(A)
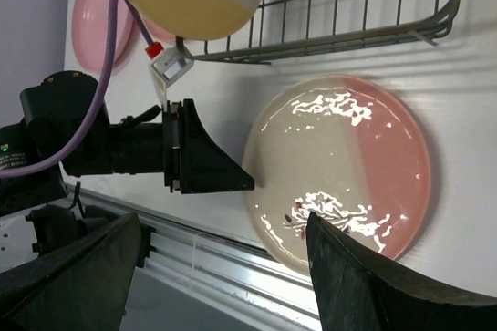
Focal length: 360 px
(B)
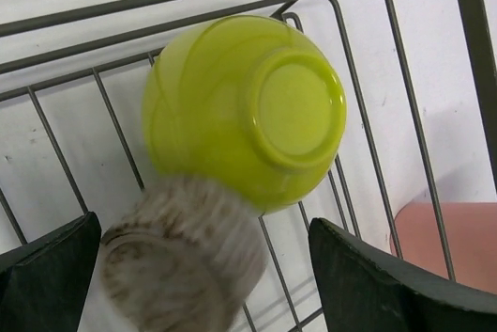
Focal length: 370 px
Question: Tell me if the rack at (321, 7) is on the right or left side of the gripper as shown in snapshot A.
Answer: right

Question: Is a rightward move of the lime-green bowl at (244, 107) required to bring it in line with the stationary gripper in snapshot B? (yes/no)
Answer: No.

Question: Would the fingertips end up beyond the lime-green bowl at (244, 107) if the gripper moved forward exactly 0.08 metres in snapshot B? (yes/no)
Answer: Yes.

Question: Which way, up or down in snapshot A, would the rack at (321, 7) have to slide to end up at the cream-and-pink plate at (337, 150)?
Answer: down

